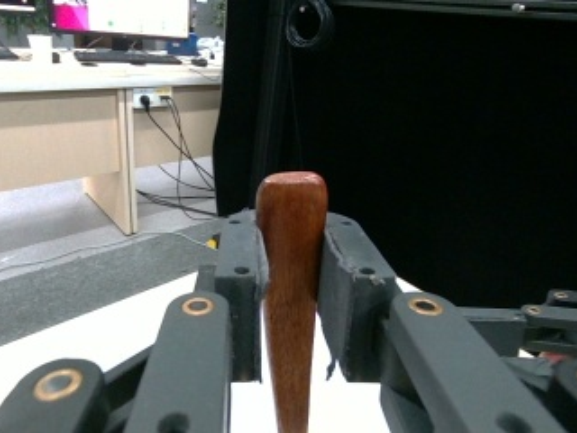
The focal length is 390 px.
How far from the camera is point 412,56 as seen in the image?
46.44 inches

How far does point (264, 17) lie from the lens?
136.6 cm

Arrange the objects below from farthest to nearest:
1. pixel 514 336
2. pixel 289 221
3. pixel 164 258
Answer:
1. pixel 164 258
2. pixel 514 336
3. pixel 289 221

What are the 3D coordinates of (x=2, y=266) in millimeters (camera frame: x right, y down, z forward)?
(-1154, 201, 1475)

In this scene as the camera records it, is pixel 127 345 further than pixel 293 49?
No

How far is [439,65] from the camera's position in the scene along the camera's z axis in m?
1.14

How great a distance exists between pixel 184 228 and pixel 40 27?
327.8cm

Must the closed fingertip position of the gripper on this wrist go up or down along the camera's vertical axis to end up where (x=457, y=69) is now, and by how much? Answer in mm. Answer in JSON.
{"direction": "up", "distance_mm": 410}

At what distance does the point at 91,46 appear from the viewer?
170.3 cm

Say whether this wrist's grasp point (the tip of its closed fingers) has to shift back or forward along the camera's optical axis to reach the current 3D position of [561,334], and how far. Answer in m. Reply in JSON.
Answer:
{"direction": "forward", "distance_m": 0.086}

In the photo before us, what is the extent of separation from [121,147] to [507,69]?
1.36 meters

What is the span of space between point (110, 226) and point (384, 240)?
1.28 m

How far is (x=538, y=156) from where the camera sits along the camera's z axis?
102.9 centimetres

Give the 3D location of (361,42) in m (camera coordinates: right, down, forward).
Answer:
(0.230, -0.555, 1.267)

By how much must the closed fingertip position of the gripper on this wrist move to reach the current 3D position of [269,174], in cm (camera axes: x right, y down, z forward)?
(-8.1, -18.2, 149.8)

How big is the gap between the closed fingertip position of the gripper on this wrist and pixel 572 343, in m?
0.17

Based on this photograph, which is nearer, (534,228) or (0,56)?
(534,228)

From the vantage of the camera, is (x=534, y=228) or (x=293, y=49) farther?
(x=293, y=49)

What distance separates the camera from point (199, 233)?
6.244ft

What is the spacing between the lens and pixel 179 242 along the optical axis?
1.80 m

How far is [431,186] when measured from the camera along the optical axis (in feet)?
4.09

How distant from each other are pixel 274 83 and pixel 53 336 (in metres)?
1.22

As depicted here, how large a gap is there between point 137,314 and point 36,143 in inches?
47.43

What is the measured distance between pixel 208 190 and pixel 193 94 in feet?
2.34

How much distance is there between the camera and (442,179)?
1.22 m

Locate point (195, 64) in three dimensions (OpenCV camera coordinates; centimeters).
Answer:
(-42.0, -68.6, 172.8)

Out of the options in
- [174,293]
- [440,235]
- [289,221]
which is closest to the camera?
[289,221]
